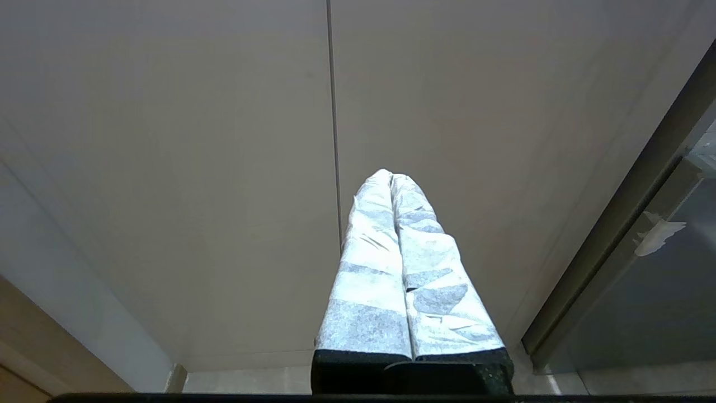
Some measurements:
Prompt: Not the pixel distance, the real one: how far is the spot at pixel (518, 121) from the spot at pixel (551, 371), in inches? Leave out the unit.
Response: 37.0

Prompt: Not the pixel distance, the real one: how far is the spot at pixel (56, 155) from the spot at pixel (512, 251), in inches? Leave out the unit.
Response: 39.5

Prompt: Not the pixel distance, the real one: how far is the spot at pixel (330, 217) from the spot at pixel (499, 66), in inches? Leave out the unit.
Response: 17.3

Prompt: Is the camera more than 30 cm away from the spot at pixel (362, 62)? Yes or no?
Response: yes

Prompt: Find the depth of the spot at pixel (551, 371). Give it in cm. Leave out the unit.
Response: 118.9

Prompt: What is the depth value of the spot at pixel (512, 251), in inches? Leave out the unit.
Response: 36.4

